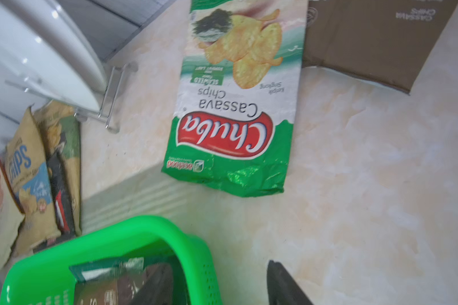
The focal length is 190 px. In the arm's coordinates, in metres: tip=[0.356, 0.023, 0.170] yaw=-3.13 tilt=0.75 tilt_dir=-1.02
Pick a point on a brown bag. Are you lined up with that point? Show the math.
Brown bag: at (379, 17)
Spot straight below the gripper: (275, 222)
Offset right in the picture ~ 0.110 m
Offset up in the picture ~ 0.190 m
Picture right, in the arm's axes = (cos(yaw), sin(yaw)) = (cos(-3.13), sin(-3.13)) = (-1.000, -0.012)
Picture up, in the arm's axes = (-sin(yaw), cos(yaw)) = (0.012, -1.000)
Move = offset right * picture right + offset up * picture up = 0.110 * (-1.000, -0.012) + 0.190 * (0.012, -1.000) = (-0.108, -0.191) m
Goal = tip + move = (0.356, 0.023) + (-0.108, -0.191) = (0.248, -0.168) m
Distance to move = sqrt((-0.108)**2 + (-0.191)**2) = 0.219 m
Lined up (within 0.02 m)? 0.219 >= 0.02, so no
